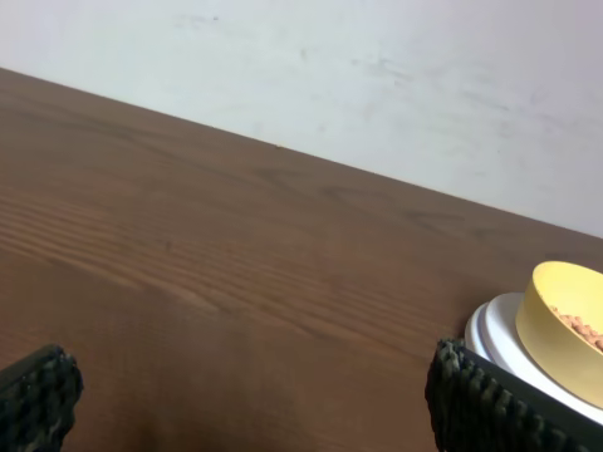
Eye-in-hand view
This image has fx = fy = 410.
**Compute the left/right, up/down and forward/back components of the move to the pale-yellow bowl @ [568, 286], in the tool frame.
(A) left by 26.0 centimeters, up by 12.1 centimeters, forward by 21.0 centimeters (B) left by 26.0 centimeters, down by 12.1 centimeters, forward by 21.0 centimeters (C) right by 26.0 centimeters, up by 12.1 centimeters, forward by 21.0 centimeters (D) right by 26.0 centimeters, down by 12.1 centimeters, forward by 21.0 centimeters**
D

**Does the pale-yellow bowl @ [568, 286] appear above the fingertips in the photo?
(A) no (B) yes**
B

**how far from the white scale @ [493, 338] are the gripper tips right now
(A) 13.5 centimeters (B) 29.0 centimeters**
B

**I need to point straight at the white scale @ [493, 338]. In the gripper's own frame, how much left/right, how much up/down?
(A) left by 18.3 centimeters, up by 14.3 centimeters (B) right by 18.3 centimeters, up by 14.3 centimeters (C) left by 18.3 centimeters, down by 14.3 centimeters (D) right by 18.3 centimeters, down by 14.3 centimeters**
D

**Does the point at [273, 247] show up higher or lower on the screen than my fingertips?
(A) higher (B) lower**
A

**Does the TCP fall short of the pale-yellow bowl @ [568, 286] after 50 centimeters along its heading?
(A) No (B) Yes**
A

